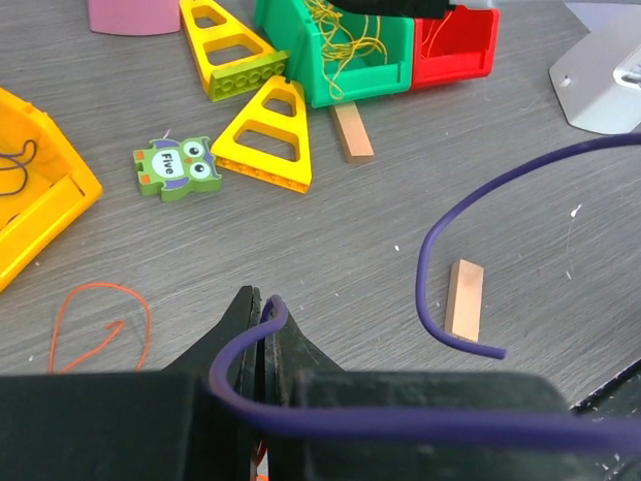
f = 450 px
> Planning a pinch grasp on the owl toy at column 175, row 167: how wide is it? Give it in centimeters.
Something like 6.7 cm.
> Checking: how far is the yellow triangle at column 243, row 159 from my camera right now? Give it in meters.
That's 0.405 m.
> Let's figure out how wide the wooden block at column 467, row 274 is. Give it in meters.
About 0.030 m, judging by the image.
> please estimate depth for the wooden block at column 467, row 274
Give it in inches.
15.9 in, roughly.
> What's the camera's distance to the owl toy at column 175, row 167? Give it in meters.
It's about 0.383 m away.
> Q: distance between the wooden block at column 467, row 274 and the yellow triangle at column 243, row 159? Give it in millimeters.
The distance is about 228 mm.
